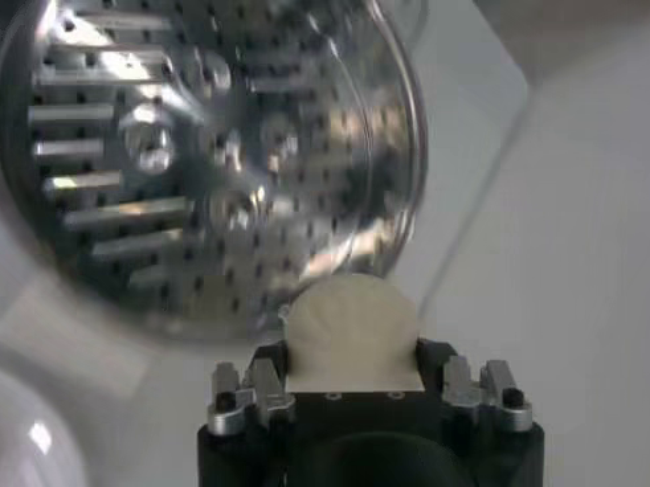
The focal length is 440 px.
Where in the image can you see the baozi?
[351,331]

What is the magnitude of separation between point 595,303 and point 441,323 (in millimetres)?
181

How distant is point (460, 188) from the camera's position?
614 mm

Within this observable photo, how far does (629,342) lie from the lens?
16.43 inches

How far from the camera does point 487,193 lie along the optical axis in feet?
2.082

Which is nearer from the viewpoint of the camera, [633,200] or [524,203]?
[633,200]

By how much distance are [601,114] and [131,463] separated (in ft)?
2.492

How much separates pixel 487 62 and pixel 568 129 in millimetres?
161

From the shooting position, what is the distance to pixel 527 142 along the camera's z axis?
0.679m

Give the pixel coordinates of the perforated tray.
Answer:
(172, 146)

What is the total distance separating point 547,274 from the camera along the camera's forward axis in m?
0.527

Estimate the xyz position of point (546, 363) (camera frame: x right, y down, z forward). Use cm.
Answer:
(23.4, 12.7, 45.6)

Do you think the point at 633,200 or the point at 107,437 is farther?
the point at 633,200

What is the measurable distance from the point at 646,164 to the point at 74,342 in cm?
67.5

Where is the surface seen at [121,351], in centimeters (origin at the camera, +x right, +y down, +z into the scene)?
(-19.5, 10.3, 42.1)

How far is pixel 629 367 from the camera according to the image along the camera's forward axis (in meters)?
0.404

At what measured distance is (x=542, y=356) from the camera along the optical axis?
463 millimetres

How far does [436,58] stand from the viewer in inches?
24.69

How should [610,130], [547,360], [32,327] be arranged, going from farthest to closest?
[610,130], [547,360], [32,327]
